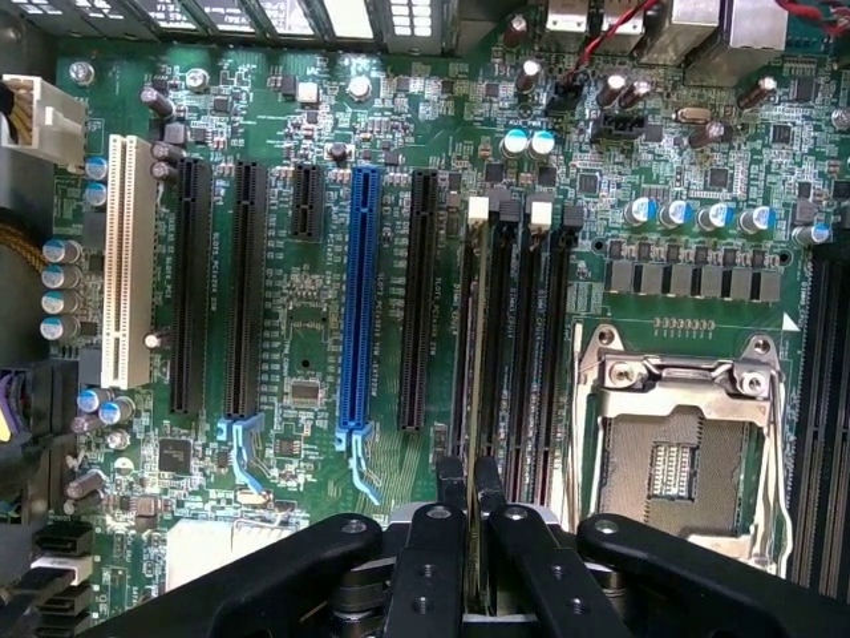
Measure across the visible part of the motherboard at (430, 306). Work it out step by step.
Actual span: about 27.1 cm
Edge pixels: (43, 331), (809, 282)
Apparent span = sqrt((809 - 43)^2 + (331 - 282)^2) = 768 px
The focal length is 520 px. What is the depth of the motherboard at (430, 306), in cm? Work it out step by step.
Distance = focal length * actual span / apparent span = 520 * 27.1 / 768 = 18.3 cm
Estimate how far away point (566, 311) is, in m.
0.186
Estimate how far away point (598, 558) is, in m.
0.098
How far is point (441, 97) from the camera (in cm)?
18.4
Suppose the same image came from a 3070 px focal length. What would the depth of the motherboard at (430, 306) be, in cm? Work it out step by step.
Distance = focal length * actual span / apparent span = 3070 * 27.1 / 768 = 108.3 cm
